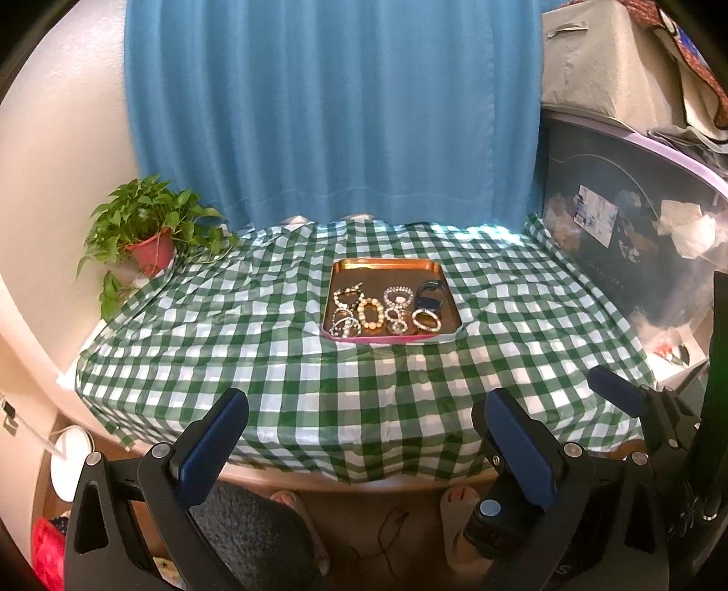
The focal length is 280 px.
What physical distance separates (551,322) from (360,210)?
0.634m

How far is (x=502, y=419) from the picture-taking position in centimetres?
10.5

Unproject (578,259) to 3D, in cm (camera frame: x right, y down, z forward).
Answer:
(59.0, -13.3, 60.2)

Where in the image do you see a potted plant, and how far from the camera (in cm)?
[145,231], 56.9 cm

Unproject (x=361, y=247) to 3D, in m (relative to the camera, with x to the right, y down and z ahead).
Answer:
(-0.011, -0.162, 0.738)

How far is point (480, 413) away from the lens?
12.7 cm

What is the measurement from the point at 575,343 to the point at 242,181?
94.9 centimetres

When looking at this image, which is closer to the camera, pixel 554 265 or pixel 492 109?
pixel 492 109

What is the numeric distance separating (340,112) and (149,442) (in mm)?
940

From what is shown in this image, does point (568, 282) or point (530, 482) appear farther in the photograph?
point (568, 282)

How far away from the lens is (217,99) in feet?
1.751

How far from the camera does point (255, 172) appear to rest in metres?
0.686

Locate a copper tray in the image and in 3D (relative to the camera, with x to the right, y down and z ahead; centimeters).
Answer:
(386, 268), at (5.0, -9.4, 66.1)

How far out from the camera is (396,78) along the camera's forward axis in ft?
1.704

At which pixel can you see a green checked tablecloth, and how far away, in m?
(255, 345), 0.482 m

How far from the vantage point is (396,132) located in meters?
0.617

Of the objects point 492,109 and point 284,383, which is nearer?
point 284,383

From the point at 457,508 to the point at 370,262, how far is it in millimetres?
706

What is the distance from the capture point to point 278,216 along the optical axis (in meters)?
0.815

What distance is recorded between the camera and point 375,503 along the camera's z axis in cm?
67.1
